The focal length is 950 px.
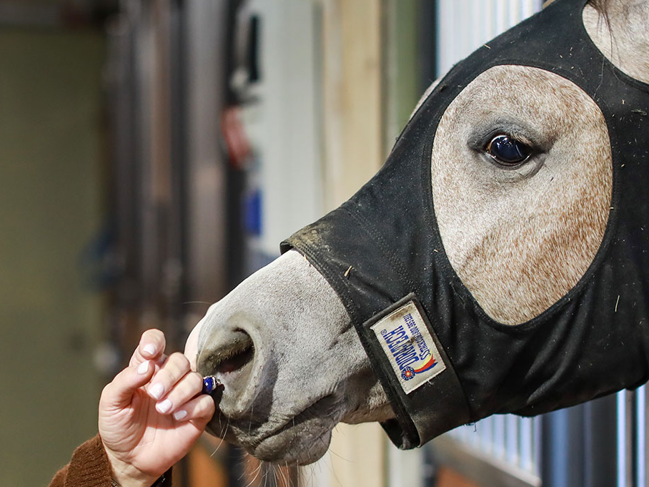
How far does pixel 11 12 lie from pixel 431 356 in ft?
17.1

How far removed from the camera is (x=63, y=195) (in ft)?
18.2

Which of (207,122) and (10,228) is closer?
(207,122)

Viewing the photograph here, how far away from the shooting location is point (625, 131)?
0.74 metres

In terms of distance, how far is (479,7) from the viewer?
4.42 feet

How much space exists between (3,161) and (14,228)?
0.39 meters

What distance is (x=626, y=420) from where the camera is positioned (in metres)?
0.99

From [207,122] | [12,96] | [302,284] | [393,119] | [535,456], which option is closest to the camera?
[302,284]

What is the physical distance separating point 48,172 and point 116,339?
1.66 metres

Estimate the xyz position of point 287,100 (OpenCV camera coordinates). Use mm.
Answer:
(-64, -241, 1625)

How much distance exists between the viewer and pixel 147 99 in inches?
138

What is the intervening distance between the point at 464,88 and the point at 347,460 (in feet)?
2.85

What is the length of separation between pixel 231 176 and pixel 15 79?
3802 millimetres

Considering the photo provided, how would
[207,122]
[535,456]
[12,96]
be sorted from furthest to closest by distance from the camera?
[12,96], [207,122], [535,456]

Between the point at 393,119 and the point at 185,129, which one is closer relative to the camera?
the point at 393,119

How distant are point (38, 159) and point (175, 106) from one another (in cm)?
290

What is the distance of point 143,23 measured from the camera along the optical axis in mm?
3495

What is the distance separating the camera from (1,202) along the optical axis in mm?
5443

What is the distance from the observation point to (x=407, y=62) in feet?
5.02

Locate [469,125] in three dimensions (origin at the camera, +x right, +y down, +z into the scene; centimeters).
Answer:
(11, -9, 75)

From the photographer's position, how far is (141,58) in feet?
11.6

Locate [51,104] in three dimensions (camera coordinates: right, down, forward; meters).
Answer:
(-1.61, -0.83, 5.53)
